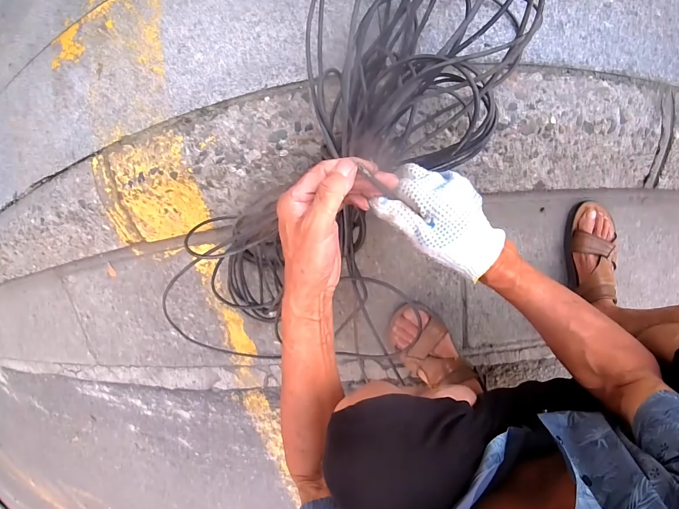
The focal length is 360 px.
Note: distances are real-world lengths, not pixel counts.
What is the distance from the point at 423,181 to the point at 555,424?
0.288 meters

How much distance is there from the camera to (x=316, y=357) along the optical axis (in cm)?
36.4

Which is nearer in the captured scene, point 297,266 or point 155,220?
point 297,266

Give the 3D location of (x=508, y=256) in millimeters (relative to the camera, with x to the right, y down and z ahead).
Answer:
(185, 1, 361)

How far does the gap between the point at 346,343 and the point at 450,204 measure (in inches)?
15.99

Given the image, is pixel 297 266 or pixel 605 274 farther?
pixel 605 274

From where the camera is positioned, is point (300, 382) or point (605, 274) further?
point (605, 274)

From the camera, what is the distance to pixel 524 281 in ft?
1.136

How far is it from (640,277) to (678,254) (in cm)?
13.1

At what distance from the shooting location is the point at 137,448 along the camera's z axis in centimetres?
95.7

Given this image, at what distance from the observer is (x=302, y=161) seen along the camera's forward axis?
0.524 m

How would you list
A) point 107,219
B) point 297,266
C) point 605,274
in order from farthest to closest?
point 107,219, point 605,274, point 297,266

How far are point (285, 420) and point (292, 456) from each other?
45 millimetres

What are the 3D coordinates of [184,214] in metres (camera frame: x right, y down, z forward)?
(-0.285, -0.076, 0.609)

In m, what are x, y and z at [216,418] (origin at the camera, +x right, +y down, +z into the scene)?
(-0.332, 0.412, 0.812)

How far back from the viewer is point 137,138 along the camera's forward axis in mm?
532

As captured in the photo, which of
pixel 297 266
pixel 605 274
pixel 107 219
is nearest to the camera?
pixel 297 266

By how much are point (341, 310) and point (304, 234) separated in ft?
1.185

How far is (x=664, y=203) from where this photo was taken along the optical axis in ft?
1.633

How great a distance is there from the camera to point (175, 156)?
53.0 cm

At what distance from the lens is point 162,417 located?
0.857 meters

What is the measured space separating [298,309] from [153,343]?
0.621 m

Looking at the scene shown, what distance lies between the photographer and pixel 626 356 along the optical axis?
0.887ft
